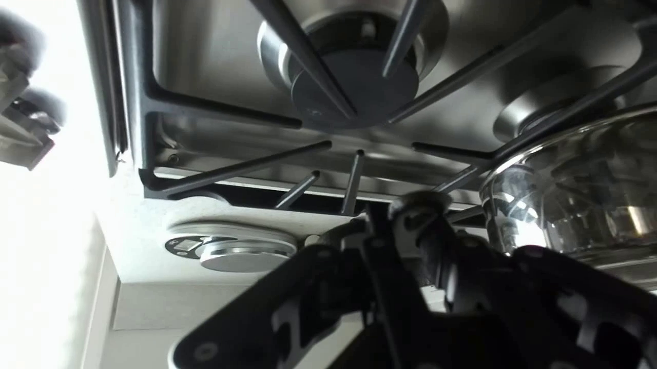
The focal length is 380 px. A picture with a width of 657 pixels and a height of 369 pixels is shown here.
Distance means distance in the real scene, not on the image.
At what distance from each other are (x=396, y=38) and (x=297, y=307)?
4.83 inches

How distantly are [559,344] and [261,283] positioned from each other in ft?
0.236

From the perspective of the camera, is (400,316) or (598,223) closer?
(400,316)

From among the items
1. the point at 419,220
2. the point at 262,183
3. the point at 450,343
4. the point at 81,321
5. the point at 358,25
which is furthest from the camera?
the point at 81,321

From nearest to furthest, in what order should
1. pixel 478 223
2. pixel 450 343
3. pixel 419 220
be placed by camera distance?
pixel 450 343, pixel 419 220, pixel 478 223

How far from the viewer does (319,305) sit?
4.77 inches

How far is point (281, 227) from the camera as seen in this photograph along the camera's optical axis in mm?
502

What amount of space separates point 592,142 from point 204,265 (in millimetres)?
495

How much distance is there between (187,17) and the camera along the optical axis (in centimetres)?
21.9

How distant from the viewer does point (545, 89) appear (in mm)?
326

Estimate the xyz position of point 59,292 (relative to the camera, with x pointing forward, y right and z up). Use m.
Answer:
(0.834, -0.602, -0.237)

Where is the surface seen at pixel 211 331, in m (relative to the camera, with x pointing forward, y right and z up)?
(0.087, -0.028, -0.034)

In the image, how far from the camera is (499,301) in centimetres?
9.1

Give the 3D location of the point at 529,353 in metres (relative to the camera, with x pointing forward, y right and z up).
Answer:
(0.073, 0.038, -0.032)

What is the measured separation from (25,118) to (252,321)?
0.232m

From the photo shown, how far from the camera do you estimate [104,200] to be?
1.354ft

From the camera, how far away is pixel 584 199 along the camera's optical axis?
0.246 meters

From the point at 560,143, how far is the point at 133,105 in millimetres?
263

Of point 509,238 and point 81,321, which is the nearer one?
point 509,238

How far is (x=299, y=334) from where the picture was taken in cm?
10.5

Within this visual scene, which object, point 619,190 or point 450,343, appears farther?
point 619,190

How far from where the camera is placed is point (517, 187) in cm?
27.3

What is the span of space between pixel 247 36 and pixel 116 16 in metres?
0.095
